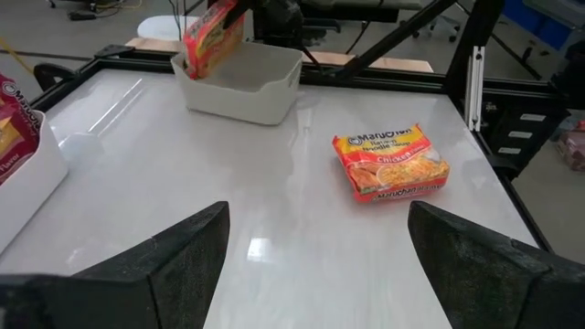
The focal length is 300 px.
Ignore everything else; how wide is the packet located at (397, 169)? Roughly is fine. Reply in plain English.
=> Roughly 0.12 meters.
